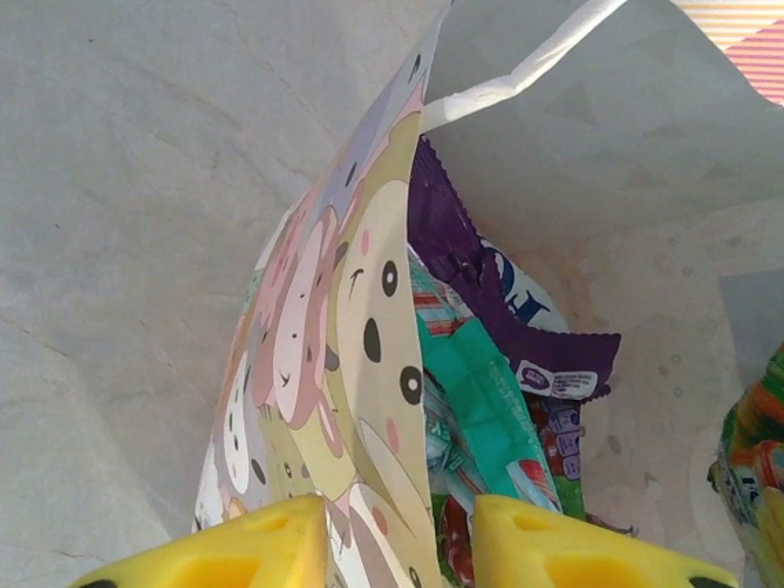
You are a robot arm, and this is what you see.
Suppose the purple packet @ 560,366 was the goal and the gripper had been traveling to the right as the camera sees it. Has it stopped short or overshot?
stopped short

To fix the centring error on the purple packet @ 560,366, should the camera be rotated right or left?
right

